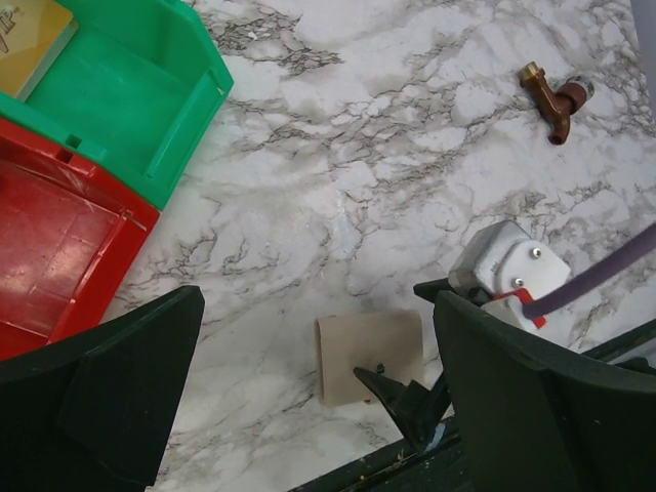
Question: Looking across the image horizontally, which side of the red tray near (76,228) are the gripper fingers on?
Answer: Right.

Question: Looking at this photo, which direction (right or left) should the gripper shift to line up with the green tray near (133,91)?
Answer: Left.

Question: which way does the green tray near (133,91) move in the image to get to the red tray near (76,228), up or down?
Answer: Down.

